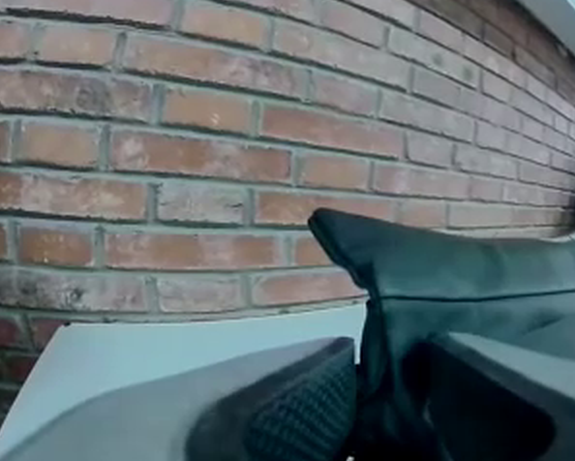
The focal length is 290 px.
Q1. Along the viewing direction, how far away is pixel 413,10? I need it in inches.
A1. 15.3

Q2. distance pixel 455,384 and pixel 525,293
I need it in inches.
A2. 2.8

Q3. How far does the camera sit from pixel 525,293? I need it in inches.
A3. 4.2

Q4. What distance is pixel 318,18 from the camera at? I need it in inches.
A4. 14.3

Q5. Could you figure out which of pixel 455,384 and pixel 211,252 is farther away?
A5. pixel 211,252

Q6. Pixel 248,39 is how far from the camera? I need it in inches.
A6. 13.9

Q7. Tell me the distance between the camera and pixel 148,76. I need it in inches.
A7. 13.2

